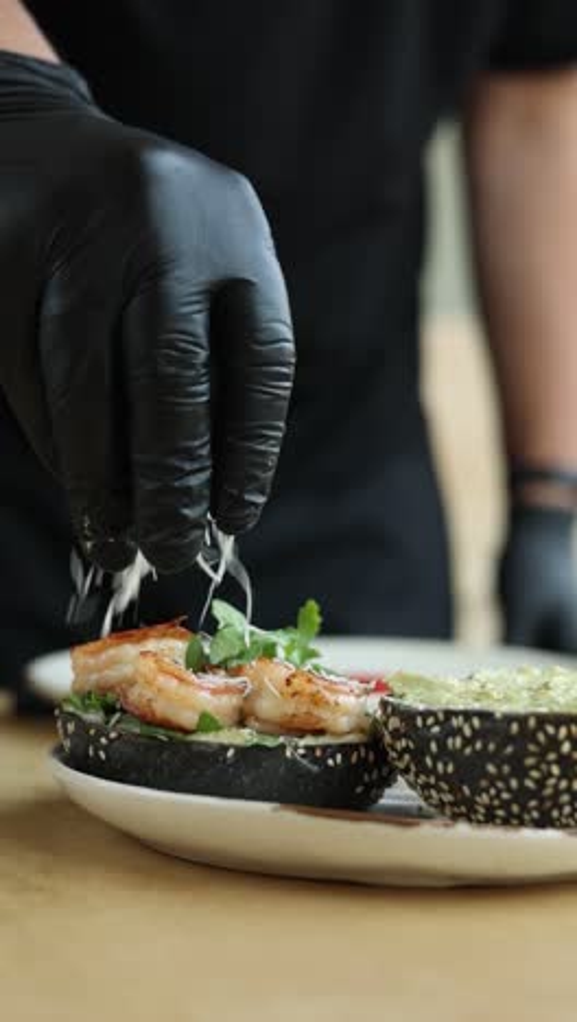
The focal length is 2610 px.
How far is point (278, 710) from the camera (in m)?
0.813
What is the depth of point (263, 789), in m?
0.802
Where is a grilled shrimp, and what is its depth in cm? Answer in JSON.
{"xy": [302, 699], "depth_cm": 81.0}
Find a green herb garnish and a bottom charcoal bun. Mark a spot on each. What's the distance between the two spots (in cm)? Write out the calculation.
Green herb garnish: at (254, 640), depth ≈ 86.3 cm
Bottom charcoal bun: at (232, 763), depth ≈ 80.2 cm
Gap in the image plane ≈ 3.5 cm
Depth gap = 86.3 − 80.2 = 6.1 cm
Total distance = √(gap in the image plane² + depth gap²) = √(3.5² + 6.1²) = 7.0 cm
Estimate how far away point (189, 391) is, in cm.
83.9
